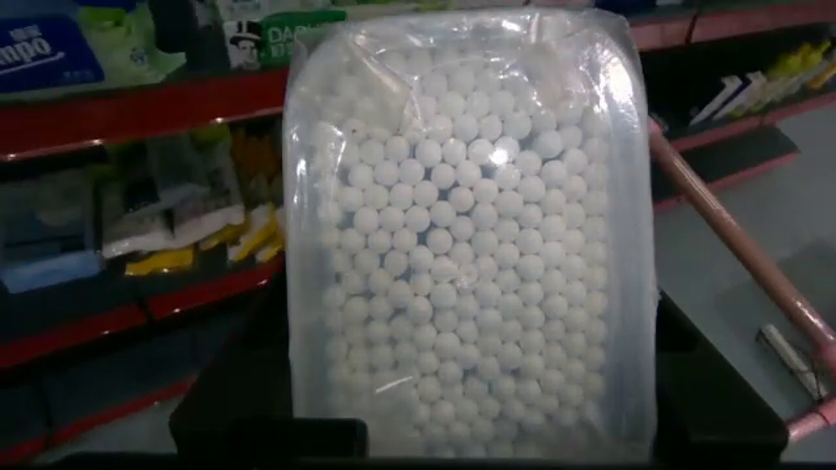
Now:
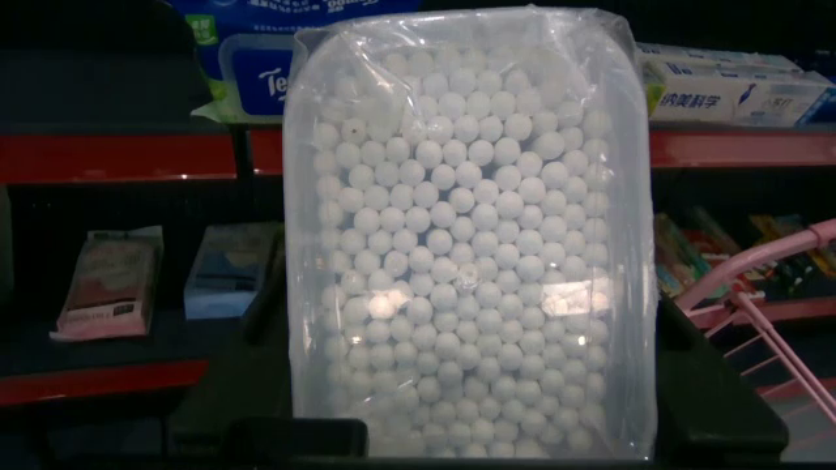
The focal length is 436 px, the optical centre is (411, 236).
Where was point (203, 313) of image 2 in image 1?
[30, 284]
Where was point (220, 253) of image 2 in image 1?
[28, 215]
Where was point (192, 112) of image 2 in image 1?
out of view
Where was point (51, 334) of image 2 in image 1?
out of view
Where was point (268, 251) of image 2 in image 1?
[91, 203]
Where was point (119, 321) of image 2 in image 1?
out of view
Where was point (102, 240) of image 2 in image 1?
out of view
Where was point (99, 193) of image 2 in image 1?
out of view
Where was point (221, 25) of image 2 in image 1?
out of view
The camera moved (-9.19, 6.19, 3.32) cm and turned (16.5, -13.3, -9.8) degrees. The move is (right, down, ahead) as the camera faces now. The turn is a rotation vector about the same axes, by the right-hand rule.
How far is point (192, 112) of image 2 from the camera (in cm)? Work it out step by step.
Same point in image 1: out of view, so can't triangulate
Depth ≈ 39.9 cm
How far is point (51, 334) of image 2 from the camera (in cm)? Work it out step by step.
Same point in image 1: out of view, so can't triangulate
Depth ≈ 65.9 cm
